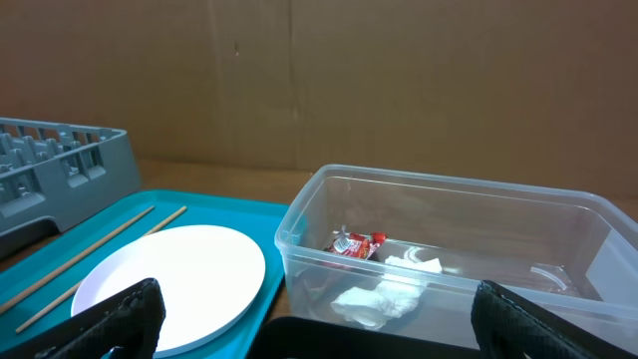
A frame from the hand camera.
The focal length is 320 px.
What depth would a depth sensor at the camera report for the spot at pixel 401,89, in centimeters?
=> 54.6 cm
What's the depth of the spot at pixel 60,176 in this frame, in centimeters?
=> 43.9 cm
which is deeper the spot at pixel 593,17 or the spot at pixel 140,95
=> the spot at pixel 140,95
Guess how far the spot at pixel 34,50 is from the lens. (Unit: centimeters)
=> 65.0 cm
